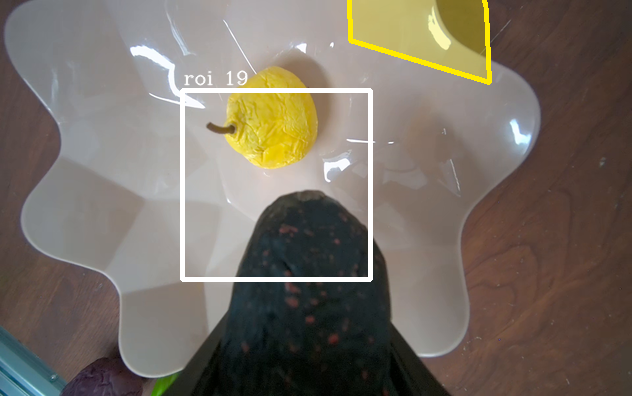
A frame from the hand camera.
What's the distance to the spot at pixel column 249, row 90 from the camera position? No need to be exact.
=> 11 cm
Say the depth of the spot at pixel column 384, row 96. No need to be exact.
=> 13 cm
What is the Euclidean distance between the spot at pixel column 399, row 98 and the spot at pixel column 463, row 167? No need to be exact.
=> 5 cm
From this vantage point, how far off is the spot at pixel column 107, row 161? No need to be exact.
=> 14 cm
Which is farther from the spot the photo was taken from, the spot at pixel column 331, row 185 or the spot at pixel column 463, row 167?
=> the spot at pixel column 331, row 185
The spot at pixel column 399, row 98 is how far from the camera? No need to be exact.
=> 12 cm
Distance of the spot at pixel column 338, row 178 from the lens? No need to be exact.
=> 16 cm
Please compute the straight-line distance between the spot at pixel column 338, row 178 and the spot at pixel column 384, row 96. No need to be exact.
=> 6 cm
